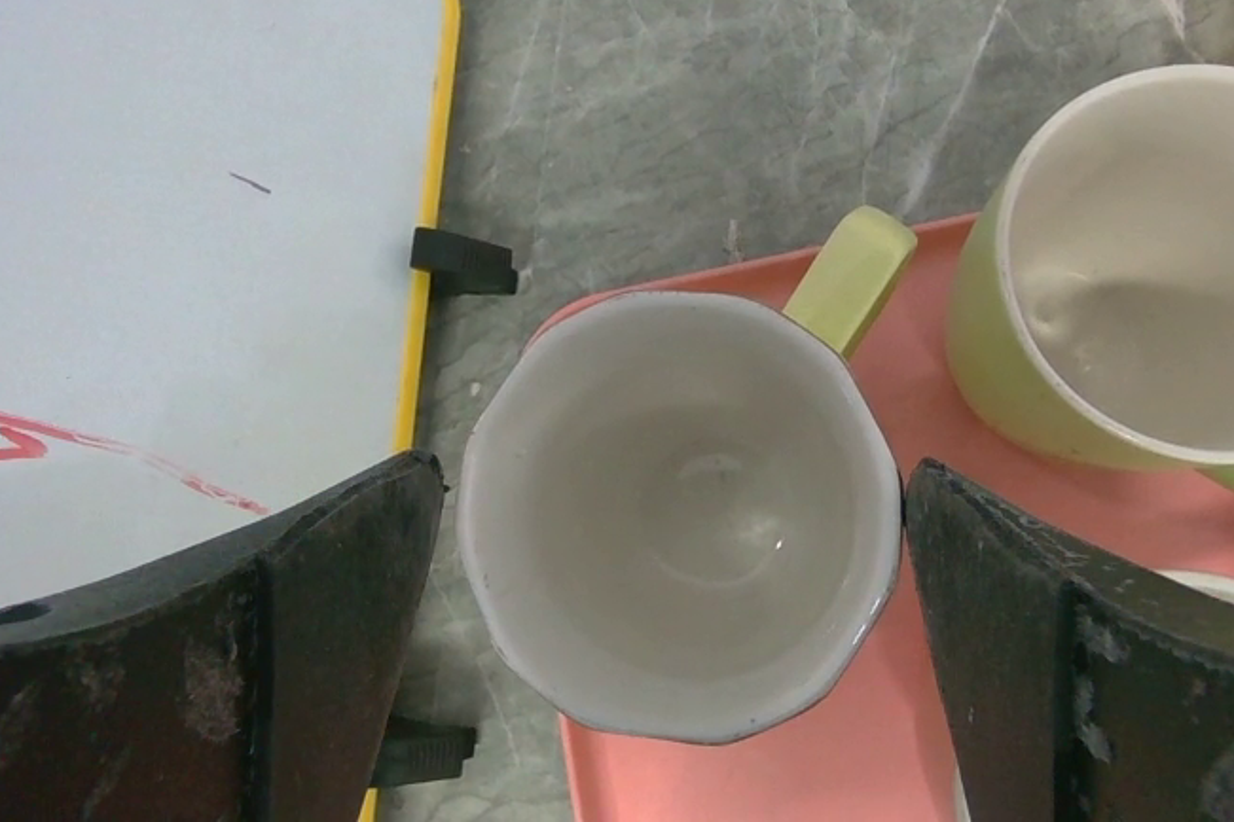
**Question:** Which way, rightward or leftward in the camera's view, must the white cup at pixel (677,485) be slid to knock into the green mug?
**Answer:** rightward

**Question:** Which would be the incorrect pick if the instruction was 'take the one on the right in this view', the green mug or the white cup?
**Answer:** the white cup

